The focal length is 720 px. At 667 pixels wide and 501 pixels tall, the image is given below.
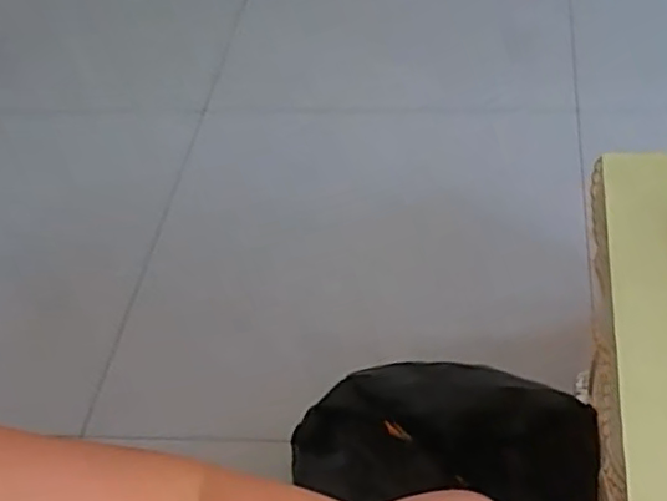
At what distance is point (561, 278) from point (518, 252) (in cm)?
12.5

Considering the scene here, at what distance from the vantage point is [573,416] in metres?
0.806

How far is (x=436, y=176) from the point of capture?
1572 mm

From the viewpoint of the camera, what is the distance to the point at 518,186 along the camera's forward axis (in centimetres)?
153.2

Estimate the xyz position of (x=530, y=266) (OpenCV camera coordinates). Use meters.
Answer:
(0.454, 0.036, 1.624)

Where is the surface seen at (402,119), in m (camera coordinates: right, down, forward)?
(0.152, -0.258, 1.549)

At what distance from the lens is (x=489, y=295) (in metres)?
1.678

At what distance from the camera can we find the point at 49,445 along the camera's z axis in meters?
0.349

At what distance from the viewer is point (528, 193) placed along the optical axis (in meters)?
1.538

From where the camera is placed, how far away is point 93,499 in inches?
13.57

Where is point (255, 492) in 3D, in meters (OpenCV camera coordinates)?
(-0.042, 0.133, 0.389)

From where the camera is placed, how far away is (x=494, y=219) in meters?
1.579

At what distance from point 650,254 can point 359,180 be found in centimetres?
108.0

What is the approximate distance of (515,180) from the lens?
1.529 metres
